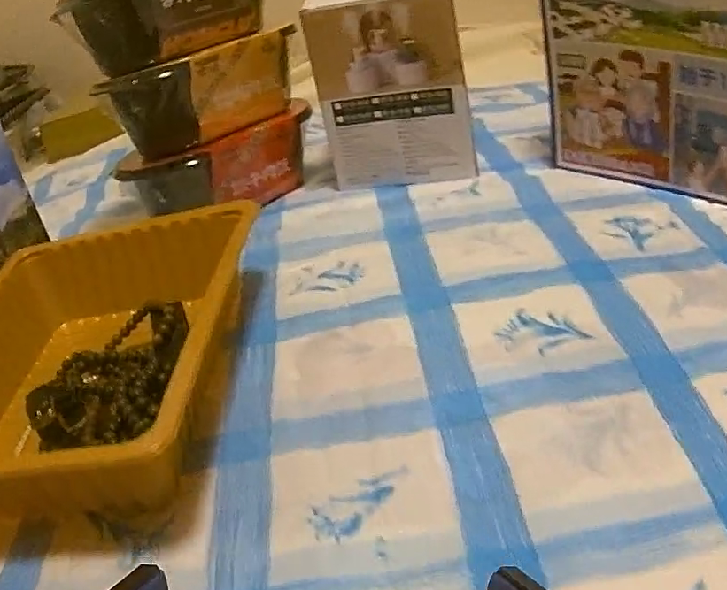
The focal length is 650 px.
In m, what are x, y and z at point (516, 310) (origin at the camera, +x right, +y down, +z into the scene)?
(0.096, 0.008, 0.408)

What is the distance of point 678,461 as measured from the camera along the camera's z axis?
0.916 ft

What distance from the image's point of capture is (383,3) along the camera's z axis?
21.00 inches

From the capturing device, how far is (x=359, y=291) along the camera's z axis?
461mm

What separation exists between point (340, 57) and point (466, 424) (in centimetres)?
37.3

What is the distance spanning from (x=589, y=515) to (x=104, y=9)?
1.667 feet

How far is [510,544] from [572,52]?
444 millimetres

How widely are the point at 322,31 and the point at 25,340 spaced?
35.9cm

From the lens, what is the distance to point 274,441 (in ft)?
1.115

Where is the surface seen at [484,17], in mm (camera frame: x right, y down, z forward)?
(258, -601, 1313)

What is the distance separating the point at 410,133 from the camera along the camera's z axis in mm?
594

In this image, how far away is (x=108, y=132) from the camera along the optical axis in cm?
99.3

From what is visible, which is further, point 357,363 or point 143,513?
point 357,363

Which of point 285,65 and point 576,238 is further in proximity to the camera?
point 285,65

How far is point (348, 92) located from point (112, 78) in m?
0.211

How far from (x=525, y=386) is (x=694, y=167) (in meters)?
0.305

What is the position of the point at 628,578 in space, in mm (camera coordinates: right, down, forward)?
(107, 108, 230)

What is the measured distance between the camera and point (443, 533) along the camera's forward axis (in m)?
0.269

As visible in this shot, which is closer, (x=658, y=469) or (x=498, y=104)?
(x=658, y=469)

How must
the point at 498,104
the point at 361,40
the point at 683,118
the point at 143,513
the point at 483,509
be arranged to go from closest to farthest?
the point at 483,509
the point at 143,513
the point at 683,118
the point at 361,40
the point at 498,104

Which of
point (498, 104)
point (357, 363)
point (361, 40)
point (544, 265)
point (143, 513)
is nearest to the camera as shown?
point (143, 513)

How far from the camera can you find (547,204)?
1.767 ft

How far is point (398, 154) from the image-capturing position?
1.993 feet
